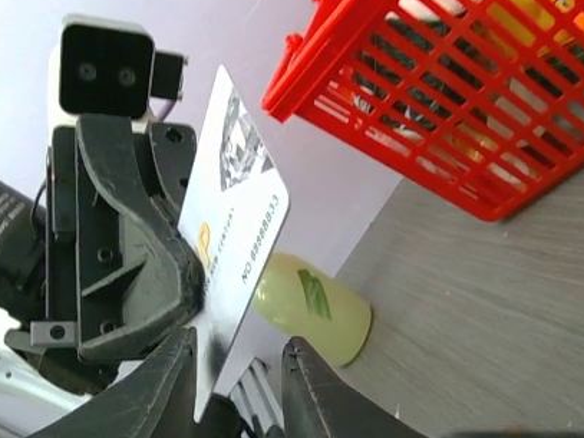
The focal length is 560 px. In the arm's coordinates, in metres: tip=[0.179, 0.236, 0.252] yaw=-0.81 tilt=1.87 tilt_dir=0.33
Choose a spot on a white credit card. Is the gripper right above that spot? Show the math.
White credit card: at (237, 198)
Going straight down, the gripper lands: below the image
Error right in the image ~ 0.030 m
Error up in the image ~ 0.009 m
Image right, in the arm's axes = (cos(yaw), sin(yaw)) = (cos(-0.81), sin(-0.81)) = (0.689, -0.724)
Image up, in the arm's axes = (-sin(yaw), cos(yaw)) = (0.724, 0.689)
Move = error right * image right + error up * image up = 0.030 * (0.689, -0.724) + 0.009 * (0.724, 0.689) = (0.027, -0.016) m
Target = tip + move = (0.179, 0.236) + (0.027, -0.016) = (0.206, 0.220) m
Distance to move = sqrt(0.027**2 + (-0.016)**2) = 0.031 m
Lined up (within 0.02 m)? 0.031 >= 0.02, so no
